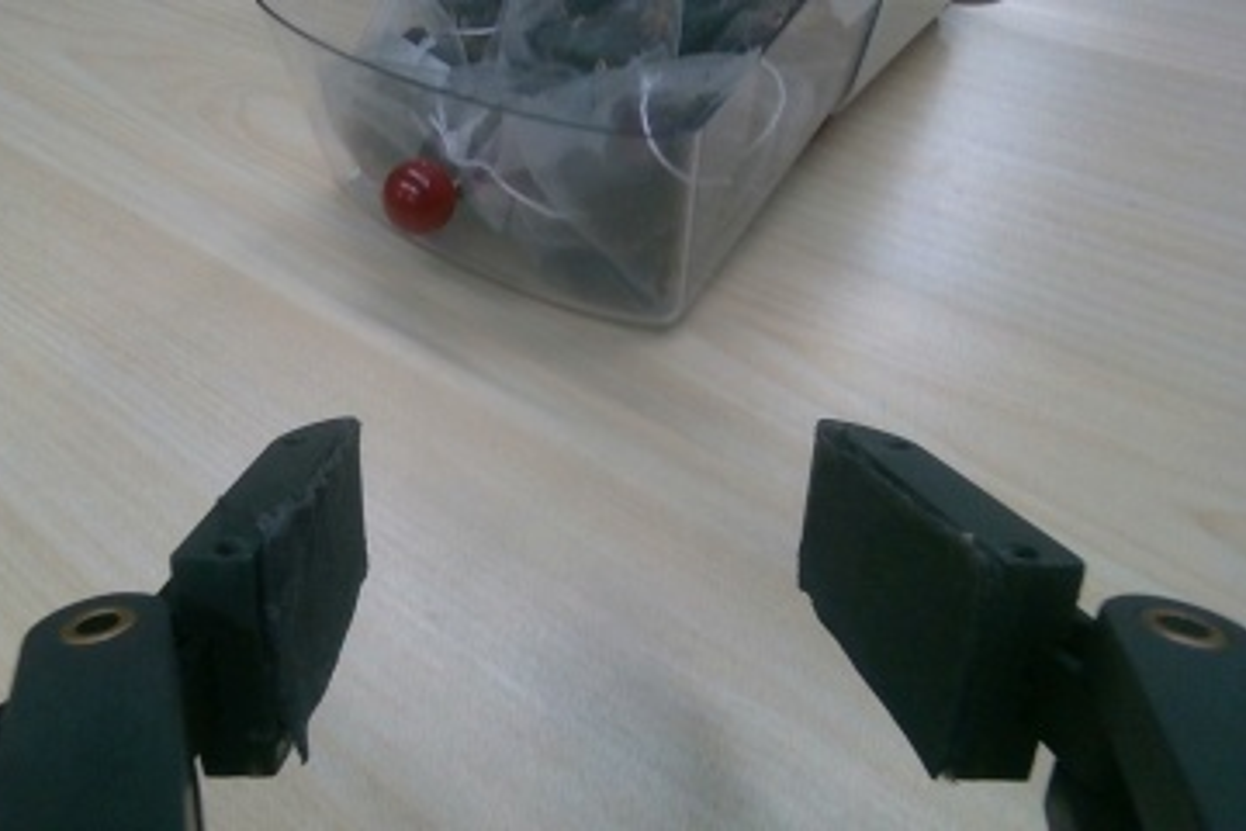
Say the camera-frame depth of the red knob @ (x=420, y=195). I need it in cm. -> 17.2 centimeters.
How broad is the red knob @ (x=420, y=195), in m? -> 0.017 meters.
